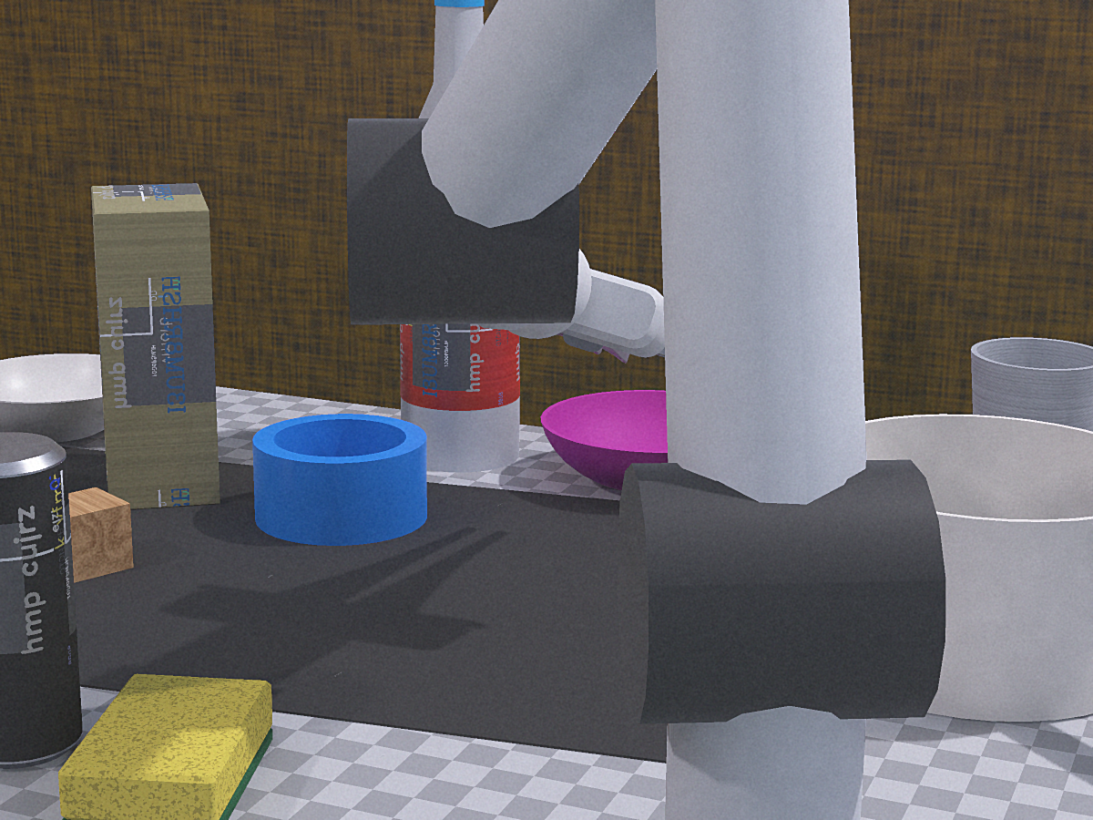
**At what distance from the camera does the bowl at [52, 386] appear?
a. 837 mm
b. 327 mm
c. 523 mm
d. 1338 mm**
d

**Depth ordering question: the point at [1, 495] in front of the point at [984, 392] relative to the camera?
a. No
b. Yes**
b

**Tell me the distance between the camera and the box at [157, 343].
a. 147 mm
b. 1117 mm
c. 290 mm
d. 569 mm**
b

**I'd like to know which is nearer the camera: the block at [99, 534] or the point at [891, 629].
a. the point at [891, 629]
b. the block at [99, 534]**
a

**The block at [99, 534] and the box at [157, 343]: distance?
a. 71 mm
b. 260 mm
c. 136 mm
d. 37 mm**
c

**Could you tell me how far apart the bowl at [52, 386] and the point at [1090, 333] really are?
a. 260 mm
b. 443 mm
c. 754 mm
d. 1283 mm**
c

